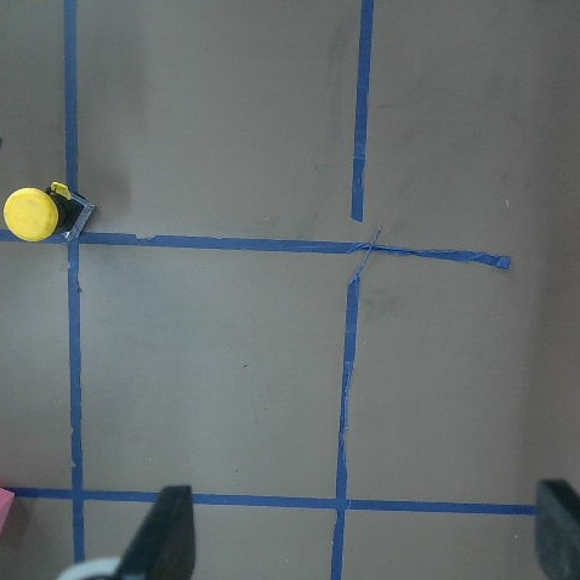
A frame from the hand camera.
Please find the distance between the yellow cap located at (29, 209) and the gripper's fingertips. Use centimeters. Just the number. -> 34
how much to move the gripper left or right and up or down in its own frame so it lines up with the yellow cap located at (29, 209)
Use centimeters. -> 22 to the left, 9 up
